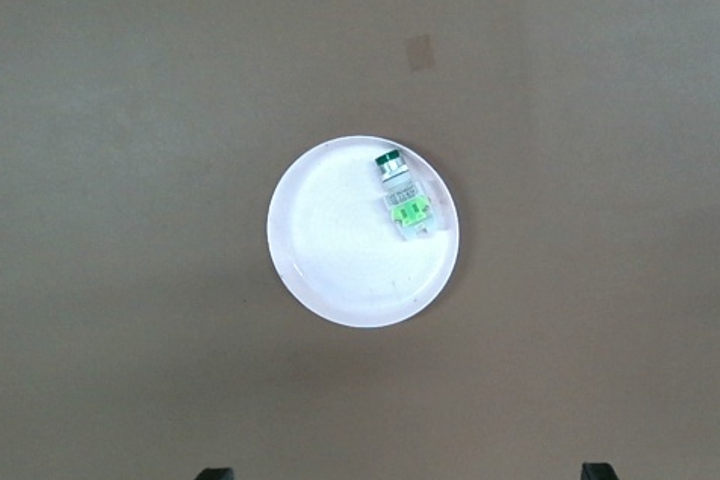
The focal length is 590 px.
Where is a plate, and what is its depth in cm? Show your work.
Position in the image: (345, 261)
Edges: (268, 231), (459, 231)
Apparent span = 459 - 268 = 191 px
Real span ≈ 18.6 cm
Depth = focal length * real span / apparent span = 590 * 18.6 / 191 = 57.5 cm
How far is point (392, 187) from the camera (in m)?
0.547
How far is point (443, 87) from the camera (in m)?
0.547
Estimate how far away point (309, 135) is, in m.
0.562
